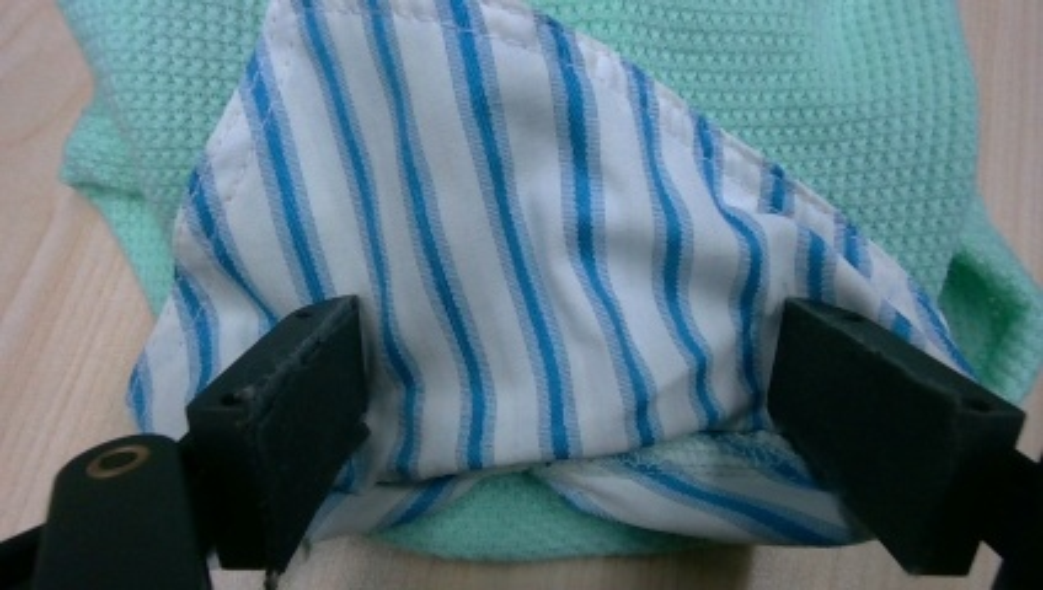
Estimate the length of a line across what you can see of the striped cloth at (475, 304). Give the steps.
True size ~ 11.9 cm
Opposite edges: (212, 132), (840, 542)
Apparent size = sqrt((840 - 212)**2 + (542 - 132)**2) = 750 px
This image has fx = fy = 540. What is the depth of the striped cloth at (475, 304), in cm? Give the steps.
Distance = focal length * true size / apparent size = 540 * 11.9 / 750 = 8.6 cm
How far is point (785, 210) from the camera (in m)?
0.086
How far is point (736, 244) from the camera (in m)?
0.083
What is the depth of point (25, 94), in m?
0.122
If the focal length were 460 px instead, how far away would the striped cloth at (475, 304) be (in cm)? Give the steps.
Distance = focal length * true size / apparent size = 460 * 11.9 / 750 = 7.3 cm
